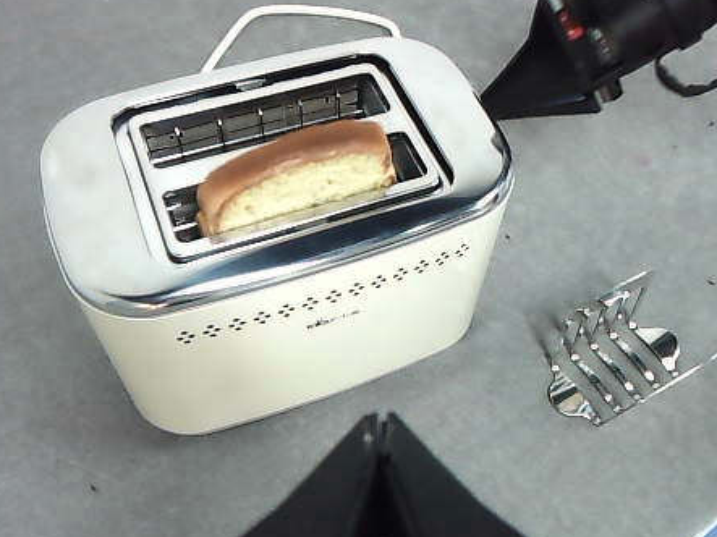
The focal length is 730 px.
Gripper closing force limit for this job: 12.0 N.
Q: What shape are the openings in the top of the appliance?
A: Long, narrow rectangles
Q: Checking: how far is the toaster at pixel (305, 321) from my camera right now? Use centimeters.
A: About 40.0cm
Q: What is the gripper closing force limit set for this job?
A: The gripper closing force limit is 12.0 N.
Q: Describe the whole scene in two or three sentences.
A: A cream toaster with a shiny metal top stands on a grey surface, with a piece of bread in one of its two slots. A small metal rack sits to its right, and a white cable loops behind it. Dark gripper parts show at the upper right and at the bottom of the view.
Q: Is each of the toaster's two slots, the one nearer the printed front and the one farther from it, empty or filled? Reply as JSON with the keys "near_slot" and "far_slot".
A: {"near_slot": "filled", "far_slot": "empty"}
